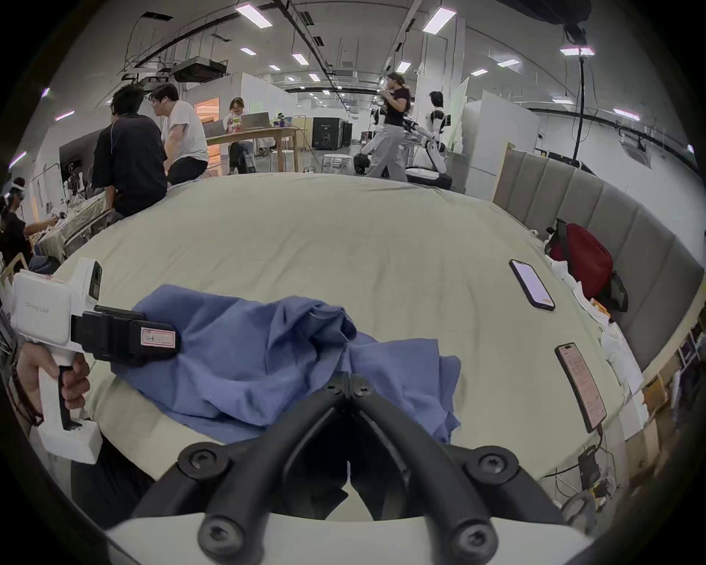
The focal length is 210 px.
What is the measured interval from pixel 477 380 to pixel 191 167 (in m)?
1.89

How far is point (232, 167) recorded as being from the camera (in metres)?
2.10

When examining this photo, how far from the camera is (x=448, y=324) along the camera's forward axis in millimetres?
263

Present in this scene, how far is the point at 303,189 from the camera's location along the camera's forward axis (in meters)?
0.70

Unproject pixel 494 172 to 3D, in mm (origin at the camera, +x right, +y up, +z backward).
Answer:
(2025, 1577, -2275)

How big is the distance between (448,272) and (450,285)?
37 millimetres

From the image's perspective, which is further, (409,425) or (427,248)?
(427,248)

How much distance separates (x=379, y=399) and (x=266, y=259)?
31.9cm

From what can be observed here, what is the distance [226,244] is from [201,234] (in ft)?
0.36

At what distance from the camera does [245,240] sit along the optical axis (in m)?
0.38

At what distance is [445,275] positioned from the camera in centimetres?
35.1

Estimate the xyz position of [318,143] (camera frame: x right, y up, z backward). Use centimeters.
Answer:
(-122.2, 496.5, -633.9)

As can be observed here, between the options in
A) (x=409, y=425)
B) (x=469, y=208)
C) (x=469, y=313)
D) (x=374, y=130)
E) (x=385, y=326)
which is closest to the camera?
(x=409, y=425)

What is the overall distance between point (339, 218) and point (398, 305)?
303 millimetres

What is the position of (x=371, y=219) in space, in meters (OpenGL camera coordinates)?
(0.047, 0.160, -0.512)

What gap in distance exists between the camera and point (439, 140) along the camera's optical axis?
87.91 inches

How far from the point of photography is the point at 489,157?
217.3 cm

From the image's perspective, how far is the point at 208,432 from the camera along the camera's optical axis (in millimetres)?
123

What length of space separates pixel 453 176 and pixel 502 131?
3.814 ft

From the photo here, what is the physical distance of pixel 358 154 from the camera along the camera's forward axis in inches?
126.36

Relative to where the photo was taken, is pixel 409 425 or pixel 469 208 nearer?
pixel 409 425

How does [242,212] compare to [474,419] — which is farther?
[242,212]

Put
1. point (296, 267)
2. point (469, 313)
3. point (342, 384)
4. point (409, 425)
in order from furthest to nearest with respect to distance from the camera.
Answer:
point (296, 267) > point (469, 313) > point (342, 384) > point (409, 425)
